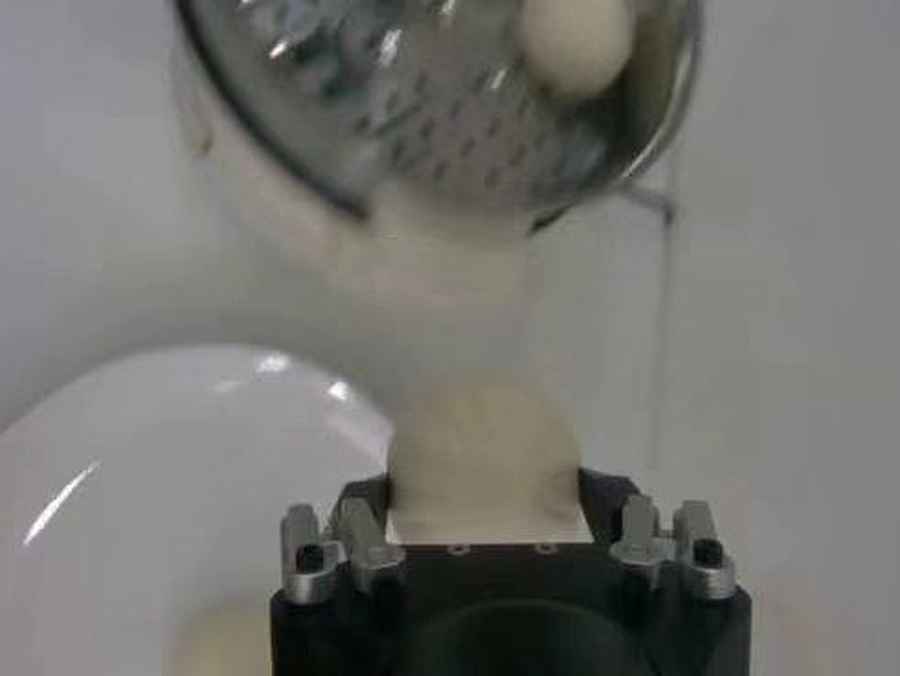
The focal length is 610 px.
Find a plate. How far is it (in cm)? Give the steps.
Pixel: (107, 529)
Edges: (40, 404), (194, 612)
Size in the image = sqrt((194 - 40)^2 + (612 - 404)^2) = 259 px
Actual size: about 16.5 cm
Depth = focal length * actual size / size in the image = 610 * 16.5 / 259 = 38.9 cm
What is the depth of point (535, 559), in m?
0.157
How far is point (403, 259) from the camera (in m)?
0.286
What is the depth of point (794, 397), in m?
0.694
